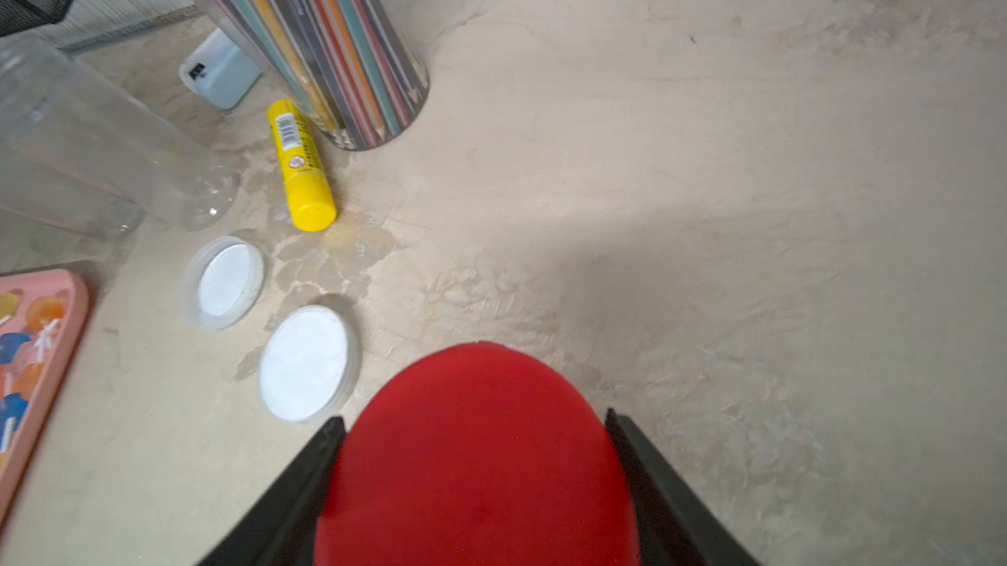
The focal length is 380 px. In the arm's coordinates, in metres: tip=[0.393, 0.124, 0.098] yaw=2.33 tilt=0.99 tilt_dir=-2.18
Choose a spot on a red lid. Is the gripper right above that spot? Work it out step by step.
Red lid: at (476, 468)
Where the gripper would land: (480, 445)
Gap right in the picture ~ 0.005 m
Gap up in the picture ~ -0.003 m
Picture right, in the arm's axes = (cos(yaw), sin(yaw)) = (cos(2.33), sin(2.33)) = (-0.688, 0.725)
Picture up, in the arm's axes = (-sin(yaw), cos(yaw)) = (-0.725, -0.688)
Move = gap right * picture right + gap up * picture up = 0.005 * (-0.688, 0.725) + (-0.003) * (-0.725, -0.688) = (-0.001, 0.006) m
Target = tip + move = (0.393, 0.124) + (-0.001, 0.006) = (0.392, 0.130) m
Length of the move = sqrt((-0.001)**2 + 0.006**2) = 0.006 m
Lined up (within 0.02 m)? 0.006 < 0.02, so yes
